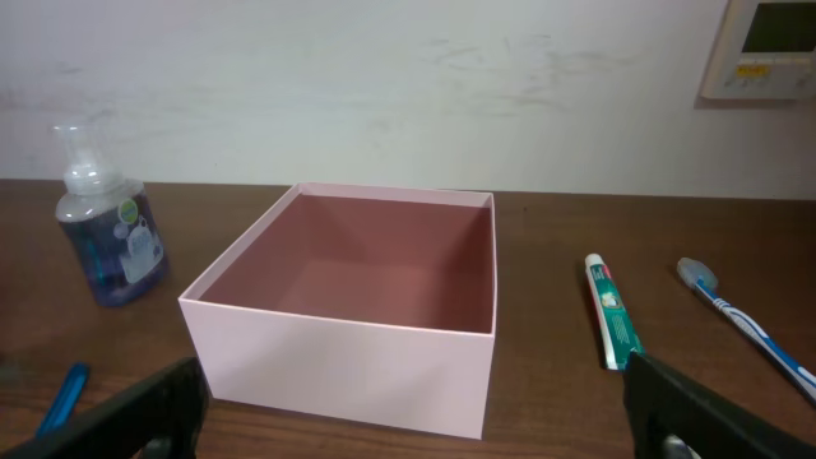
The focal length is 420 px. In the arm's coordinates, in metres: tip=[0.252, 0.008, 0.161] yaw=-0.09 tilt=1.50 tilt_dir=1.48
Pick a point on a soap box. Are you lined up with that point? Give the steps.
Soap box: at (313, 323)
Going straight down, the gripper lands: below the image
Gap right in the image: about -0.053 m
Gap up in the image: about 0.113 m
Image right, in the arm's axes = (cos(yaw), sin(yaw)) = (cos(-0.09), sin(-0.09)) = (0.996, -0.090)
Image up, in the arm's axes = (-sin(yaw), cos(yaw)) = (0.090, 0.996)
Move = gap right * image right + gap up * image up = -0.053 * (0.996, -0.090) + 0.113 * (0.090, 0.996) = (-0.043, 0.117) m
New position = tip + move = (0.252, 0.008) + (-0.043, 0.117) = (0.209, 0.125) m
Distance to move = sqrt((-0.043)^2 + 0.117^2) = 0.125 m
Lined up (within 0.02 m)? 0.125 >= 0.02, so no
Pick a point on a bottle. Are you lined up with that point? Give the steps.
Bottle: at (103, 209)
Going straight down, the gripper lands: below the image
Gap right in the image: about -0.266 m
Gap up in the image: about 0.253 m
Image right, in the arm's axes = (cos(yaw), sin(yaw)) = (cos(-0.09), sin(-0.09)) = (0.996, -0.090)
Image up, in the arm's axes = (-sin(yaw), cos(yaw)) = (0.090, 0.996)
Move = gap right * image right + gap up * image up = -0.266 * (0.996, -0.090) + 0.253 * (0.090, 0.996) = (-0.242, 0.276) m
New position = tip + move = (0.252, 0.008) + (-0.242, 0.276) = (0.010, 0.284) m
Distance to move = sqrt((-0.242)^2 + 0.276^2) = 0.367 m
Lined up (within 0.02 m)? 0.367 >= 0.02, so no
